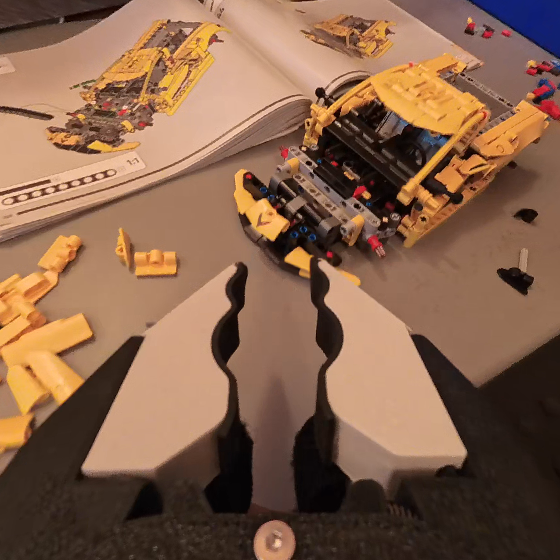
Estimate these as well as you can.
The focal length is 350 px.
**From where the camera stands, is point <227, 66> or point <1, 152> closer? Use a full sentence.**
Of point <227, 66> and point <1, 152>, the lower depth value goes to point <1, 152>.

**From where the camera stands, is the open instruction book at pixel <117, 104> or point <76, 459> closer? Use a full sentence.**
Of the open instruction book at pixel <117, 104> and point <76, 459>, the lower depth value goes to point <76, 459>.

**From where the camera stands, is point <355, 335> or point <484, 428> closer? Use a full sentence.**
Of point <355, 335> and point <484, 428>, the lower depth value goes to point <484, 428>.

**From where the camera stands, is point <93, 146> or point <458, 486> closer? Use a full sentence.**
Of point <93, 146> and point <458, 486>, the lower depth value goes to point <458, 486>.

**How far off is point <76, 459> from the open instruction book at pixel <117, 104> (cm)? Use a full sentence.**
The segment joining the open instruction book at pixel <117, 104> and point <76, 459> has a length of 30.4 cm.

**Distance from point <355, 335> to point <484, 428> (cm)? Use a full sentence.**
The straight-line distance between point <484, 428> and point <355, 335> is 3.6 cm.

